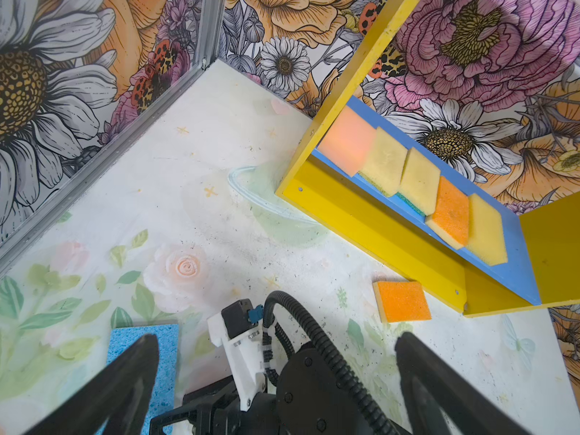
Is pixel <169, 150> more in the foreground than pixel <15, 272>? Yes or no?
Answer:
no
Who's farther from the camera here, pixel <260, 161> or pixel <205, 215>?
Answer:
Pixel <260, 161> is more distant.
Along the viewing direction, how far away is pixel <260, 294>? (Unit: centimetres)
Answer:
40 cm, roughly.
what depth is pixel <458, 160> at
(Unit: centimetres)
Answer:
The camera is 66 cm from pixel <458, 160>.
